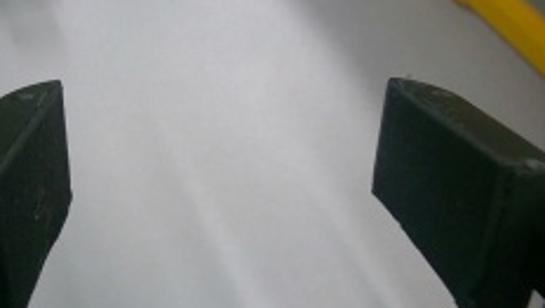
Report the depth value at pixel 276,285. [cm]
24.0cm
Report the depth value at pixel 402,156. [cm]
10.3cm
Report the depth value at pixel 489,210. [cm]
8.2cm
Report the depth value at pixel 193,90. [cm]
27.9cm
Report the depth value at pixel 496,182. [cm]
8.0cm
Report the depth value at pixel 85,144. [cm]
26.6cm
